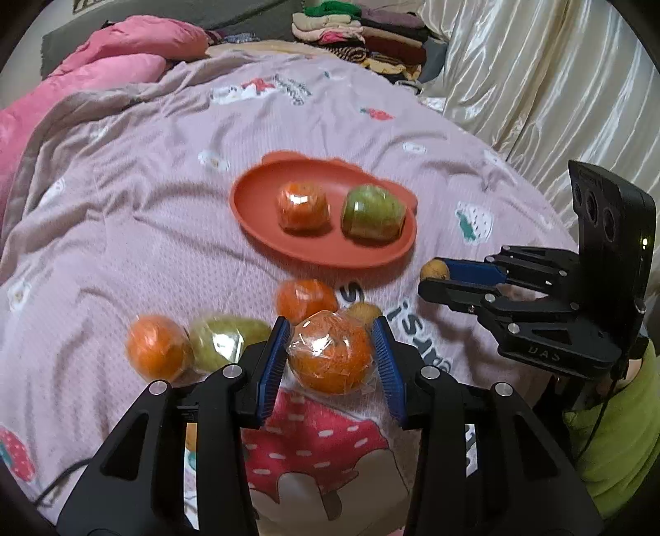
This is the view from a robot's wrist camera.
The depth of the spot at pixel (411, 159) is 11.8 inches.
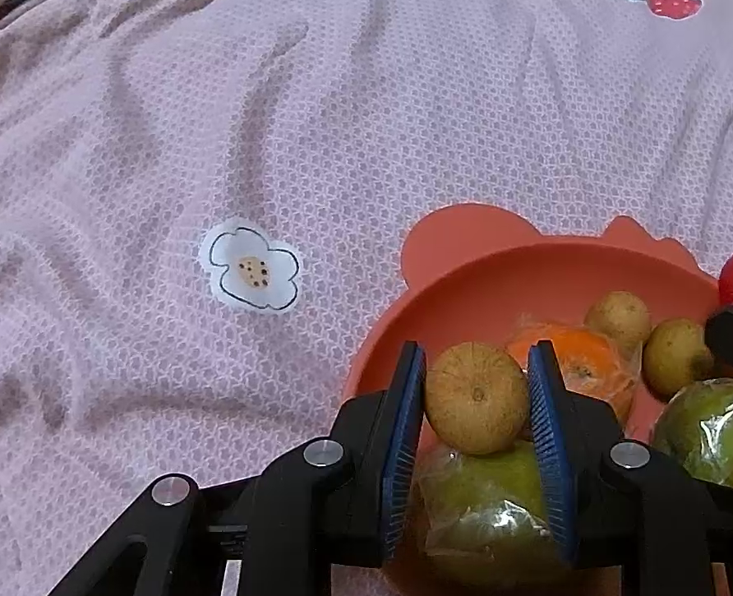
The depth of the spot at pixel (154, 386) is 5.6 inches.
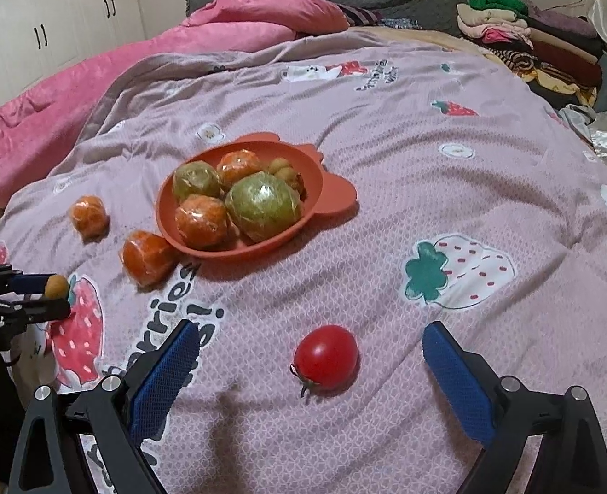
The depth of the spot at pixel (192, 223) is 7.1 inches.
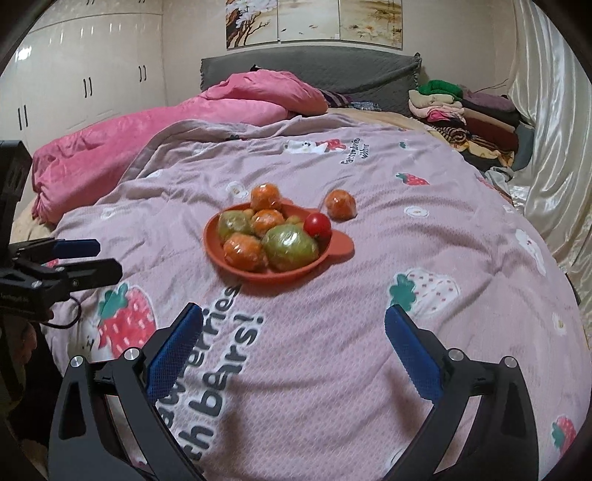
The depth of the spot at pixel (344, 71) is 60.0 inches.
